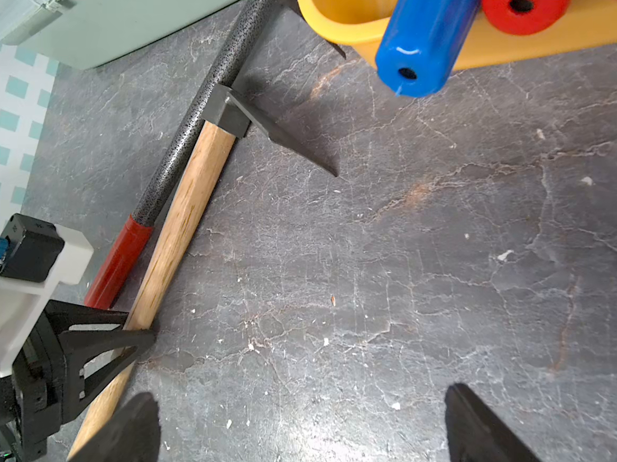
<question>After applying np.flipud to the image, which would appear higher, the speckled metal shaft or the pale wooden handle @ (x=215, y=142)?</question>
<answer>the pale wooden handle</answer>
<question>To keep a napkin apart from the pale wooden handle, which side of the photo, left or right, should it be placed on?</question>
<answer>right</answer>
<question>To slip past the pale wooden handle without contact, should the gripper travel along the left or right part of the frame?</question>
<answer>right</answer>
